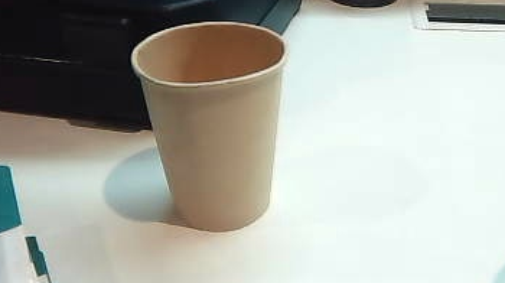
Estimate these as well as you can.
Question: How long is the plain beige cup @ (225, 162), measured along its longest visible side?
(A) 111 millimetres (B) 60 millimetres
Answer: A

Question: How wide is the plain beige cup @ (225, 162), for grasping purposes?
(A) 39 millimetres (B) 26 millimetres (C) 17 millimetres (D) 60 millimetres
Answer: D

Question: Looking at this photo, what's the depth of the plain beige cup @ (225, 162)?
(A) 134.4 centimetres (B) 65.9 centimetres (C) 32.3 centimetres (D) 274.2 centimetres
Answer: C

